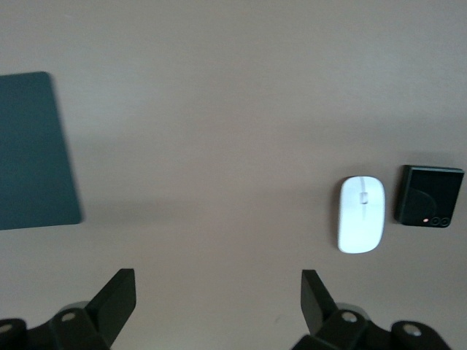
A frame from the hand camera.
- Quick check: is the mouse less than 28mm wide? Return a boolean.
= false
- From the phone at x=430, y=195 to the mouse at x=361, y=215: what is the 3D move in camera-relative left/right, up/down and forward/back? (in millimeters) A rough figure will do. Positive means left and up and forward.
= (98, -27, -6)
